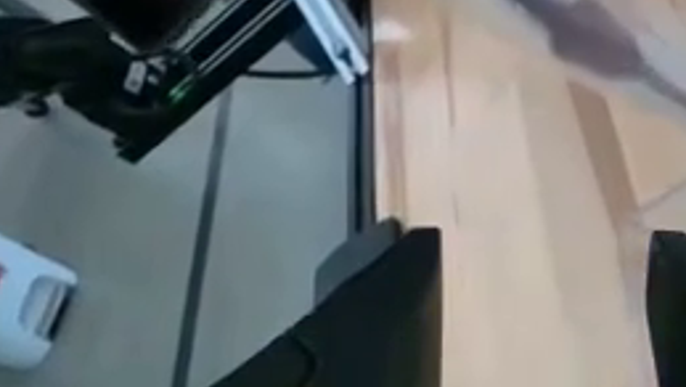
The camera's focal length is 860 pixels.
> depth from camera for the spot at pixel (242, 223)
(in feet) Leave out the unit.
7.9
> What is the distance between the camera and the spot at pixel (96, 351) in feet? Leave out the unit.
8.9
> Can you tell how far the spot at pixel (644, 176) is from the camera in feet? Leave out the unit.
1.1
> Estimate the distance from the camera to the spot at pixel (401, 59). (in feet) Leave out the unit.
1.7
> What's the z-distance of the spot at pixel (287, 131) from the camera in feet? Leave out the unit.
8.2
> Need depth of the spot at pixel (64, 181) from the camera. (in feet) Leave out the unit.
12.2
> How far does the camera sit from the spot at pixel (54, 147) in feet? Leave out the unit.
13.3
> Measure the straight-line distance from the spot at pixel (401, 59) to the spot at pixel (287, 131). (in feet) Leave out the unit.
6.5
